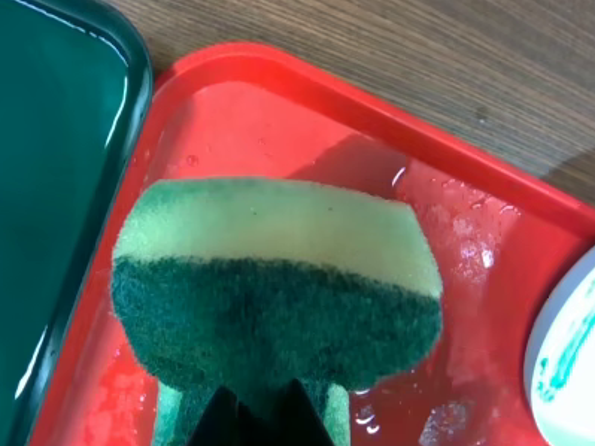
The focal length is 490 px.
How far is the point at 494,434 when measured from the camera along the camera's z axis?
1.020 ft

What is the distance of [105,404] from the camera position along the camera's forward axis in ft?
0.74

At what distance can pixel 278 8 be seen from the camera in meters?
0.21

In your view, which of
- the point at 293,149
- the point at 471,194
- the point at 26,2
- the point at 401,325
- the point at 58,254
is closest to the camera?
the point at 401,325

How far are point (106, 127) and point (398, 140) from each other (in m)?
0.13

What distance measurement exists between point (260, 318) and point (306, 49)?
157 mm

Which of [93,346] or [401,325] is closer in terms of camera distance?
[401,325]

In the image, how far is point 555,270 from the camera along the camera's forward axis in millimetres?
291

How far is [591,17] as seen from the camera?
0.26 m

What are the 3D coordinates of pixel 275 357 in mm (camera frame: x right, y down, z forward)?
(-4, 26, 93)

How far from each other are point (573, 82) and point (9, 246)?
288 millimetres

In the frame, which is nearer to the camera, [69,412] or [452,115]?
[69,412]

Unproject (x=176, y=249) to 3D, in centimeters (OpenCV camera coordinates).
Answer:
(-2.4, 0.5, 9.2)

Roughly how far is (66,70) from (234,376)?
152 mm

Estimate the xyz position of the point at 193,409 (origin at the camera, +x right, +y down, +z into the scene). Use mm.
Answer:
(-21, 38, 97)

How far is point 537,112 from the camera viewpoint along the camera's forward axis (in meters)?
0.26

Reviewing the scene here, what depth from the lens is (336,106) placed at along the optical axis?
219mm

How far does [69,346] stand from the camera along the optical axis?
210 mm

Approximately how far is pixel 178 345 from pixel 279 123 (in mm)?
144

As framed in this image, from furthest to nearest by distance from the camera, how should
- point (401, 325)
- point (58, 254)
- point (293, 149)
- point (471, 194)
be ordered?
point (471, 194) → point (293, 149) → point (58, 254) → point (401, 325)

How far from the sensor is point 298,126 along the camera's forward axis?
0.22m

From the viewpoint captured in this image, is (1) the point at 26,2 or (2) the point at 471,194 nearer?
(1) the point at 26,2

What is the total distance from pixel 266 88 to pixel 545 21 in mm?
148
